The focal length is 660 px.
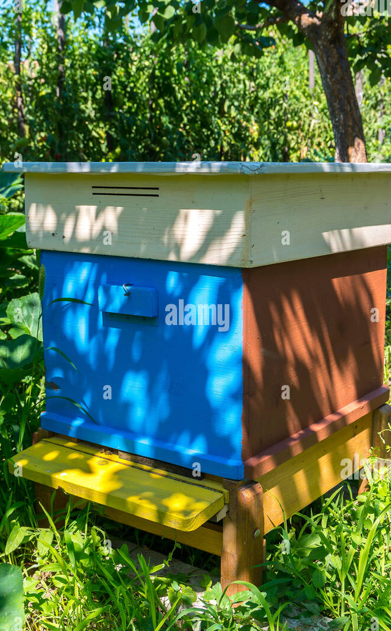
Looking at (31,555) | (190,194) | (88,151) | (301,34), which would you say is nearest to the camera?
(190,194)

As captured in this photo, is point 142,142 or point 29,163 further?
point 142,142

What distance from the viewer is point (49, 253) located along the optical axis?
202 cm

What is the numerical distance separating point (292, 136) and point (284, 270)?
590 centimetres

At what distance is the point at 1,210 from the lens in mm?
4117

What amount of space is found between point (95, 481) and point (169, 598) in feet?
1.18

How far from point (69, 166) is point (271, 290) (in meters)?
0.64

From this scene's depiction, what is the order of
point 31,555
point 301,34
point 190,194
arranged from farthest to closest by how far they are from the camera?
1. point 301,34
2. point 31,555
3. point 190,194

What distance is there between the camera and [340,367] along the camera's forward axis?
207 centimetres

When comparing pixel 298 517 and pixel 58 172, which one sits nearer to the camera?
pixel 58 172

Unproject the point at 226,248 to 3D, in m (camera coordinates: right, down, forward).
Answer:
(0.07, -0.16, 1.56)

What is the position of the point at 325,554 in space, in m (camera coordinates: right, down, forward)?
(0.35, 0.65, 1.76)

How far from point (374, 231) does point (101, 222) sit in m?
0.88

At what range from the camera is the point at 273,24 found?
397cm

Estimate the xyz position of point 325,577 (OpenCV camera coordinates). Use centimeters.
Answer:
(34, 69, 170)

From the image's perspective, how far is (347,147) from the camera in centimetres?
381

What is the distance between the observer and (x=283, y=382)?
1.78 m

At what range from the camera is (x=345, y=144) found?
3802mm

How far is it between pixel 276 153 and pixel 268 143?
196 mm

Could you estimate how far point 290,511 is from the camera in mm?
1888

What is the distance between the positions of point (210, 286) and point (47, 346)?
0.70 m

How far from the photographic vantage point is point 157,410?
5.91 ft
